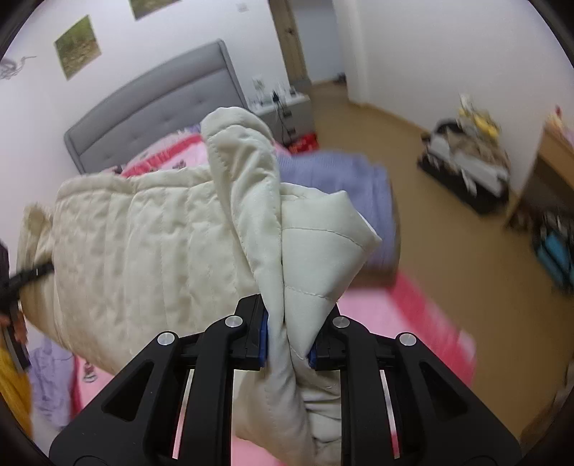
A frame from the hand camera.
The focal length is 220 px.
Taking depth into account, the cluttered nightstand at (283,104) and the lavender garment at (341,179) are 1382 millimeters apart.
Of the two, the cluttered nightstand at (283,104) and pixel (428,184), the farther is the cluttered nightstand at (283,104).
Along the camera's viewing axis, the lavender garment at (341,179) is 452 millimeters out.
The distance from the camera to pixel (358,95) is 2182 millimeters.
Relative to the camera, pixel (413,243) sits at a depth of 1038 millimeters.
The depth at pixel (279,57) is 1562 millimeters.
